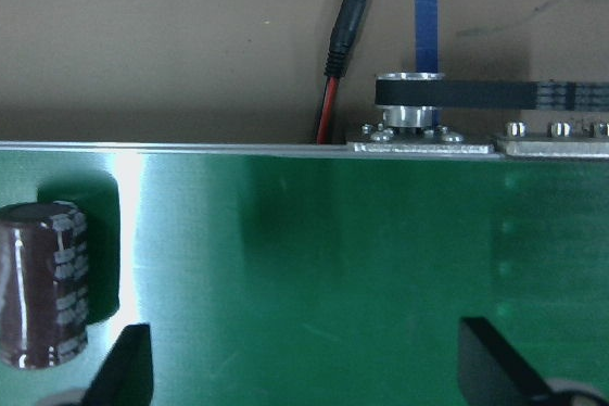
For the fingers to line up with the capacitor, the hand should shift nine centimetres left.
Measured from the camera, the capacitor is seventeen centimetres away.
According to the wrist camera, the capacitor sits relative to the claw's center line at two centimetres up.
